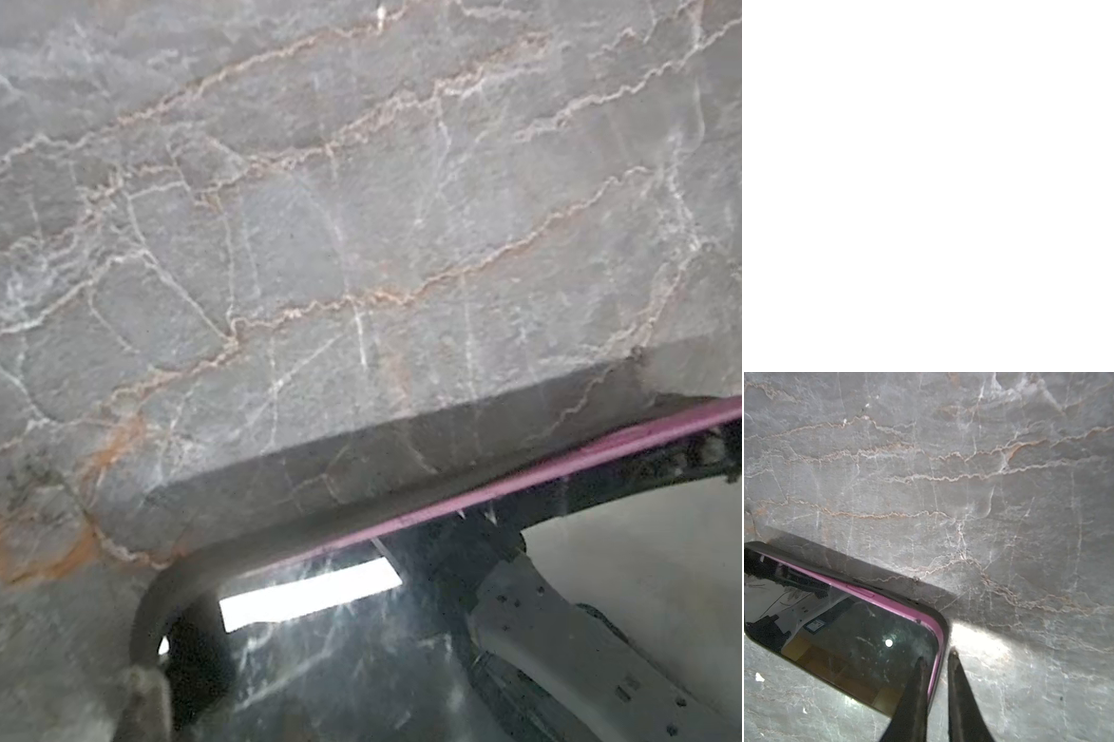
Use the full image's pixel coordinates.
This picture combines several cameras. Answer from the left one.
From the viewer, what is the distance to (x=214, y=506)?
11.7 cm

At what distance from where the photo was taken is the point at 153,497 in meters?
0.11

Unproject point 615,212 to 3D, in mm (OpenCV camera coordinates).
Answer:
(51, -33, 168)

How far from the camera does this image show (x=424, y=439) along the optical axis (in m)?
0.14

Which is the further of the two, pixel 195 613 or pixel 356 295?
pixel 356 295

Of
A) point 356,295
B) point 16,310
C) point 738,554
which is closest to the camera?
point 16,310

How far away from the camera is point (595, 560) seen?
0.15 metres

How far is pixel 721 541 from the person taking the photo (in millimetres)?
170

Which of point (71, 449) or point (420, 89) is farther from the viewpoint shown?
point (420, 89)

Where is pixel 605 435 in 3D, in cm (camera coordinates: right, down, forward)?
(4.7, 1.2, 16.5)

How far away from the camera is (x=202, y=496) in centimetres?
11.6

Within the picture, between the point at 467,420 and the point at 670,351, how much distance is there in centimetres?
6.0

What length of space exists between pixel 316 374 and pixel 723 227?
115mm

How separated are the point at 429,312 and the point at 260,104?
0.161ft

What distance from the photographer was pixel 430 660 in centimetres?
12.9

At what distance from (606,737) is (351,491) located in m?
0.07

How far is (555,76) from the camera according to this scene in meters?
0.16
